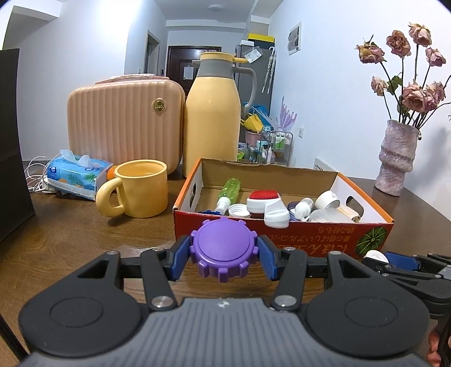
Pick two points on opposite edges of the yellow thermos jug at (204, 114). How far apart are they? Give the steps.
Physical span ≈ 13.3 cm
Edge pixels: (184, 111), (240, 121)
Apparent span = √((240 - 184)² + (121 - 111)²) = 57 px
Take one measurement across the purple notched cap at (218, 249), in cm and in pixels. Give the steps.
Physical span ≈ 4.4 cm
Edge pixels: (191, 255), (256, 242)
Apparent span = √((256 - 191)² + (255 - 242)²) = 66 px
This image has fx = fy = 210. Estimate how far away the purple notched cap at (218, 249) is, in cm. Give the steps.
Distance from the camera = focal length · physical span / apparent span = 210 · 4.4 / 66 = 14.0 cm
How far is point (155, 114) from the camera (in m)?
0.43
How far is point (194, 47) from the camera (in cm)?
380.2
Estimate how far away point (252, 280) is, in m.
0.24
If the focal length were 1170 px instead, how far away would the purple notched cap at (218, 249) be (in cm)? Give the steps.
Distance from the camera = focal length · physical span / apparent span = 1170 · 4.4 / 66 = 78.0 cm
